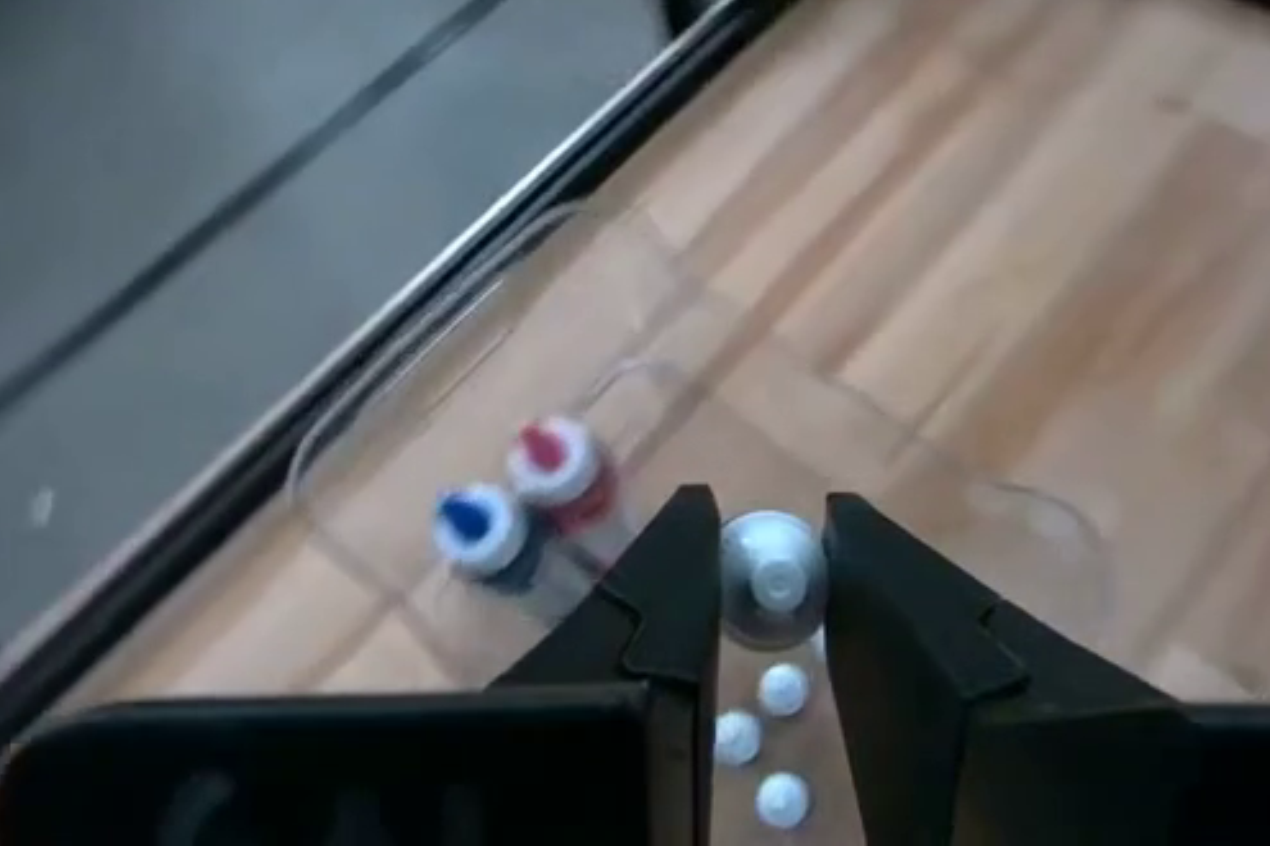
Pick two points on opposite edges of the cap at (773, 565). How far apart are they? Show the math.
Actual span ≈ 1.6 cm
Opposite edges: (773, 511), (773, 649)
Apparent span = 649 - 511 = 138 px
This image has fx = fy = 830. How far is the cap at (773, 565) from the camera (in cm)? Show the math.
Distance = focal length · actual span / apparent span = 830 · 1.6 / 138 = 9.6 cm
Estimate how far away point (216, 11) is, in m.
2.052
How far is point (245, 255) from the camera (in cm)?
166.4
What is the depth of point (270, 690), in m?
0.373
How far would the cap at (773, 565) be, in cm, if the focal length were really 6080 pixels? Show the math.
Distance = focal length · actual span / apparent span = 6080 · 1.6 / 138 = 70.5 cm
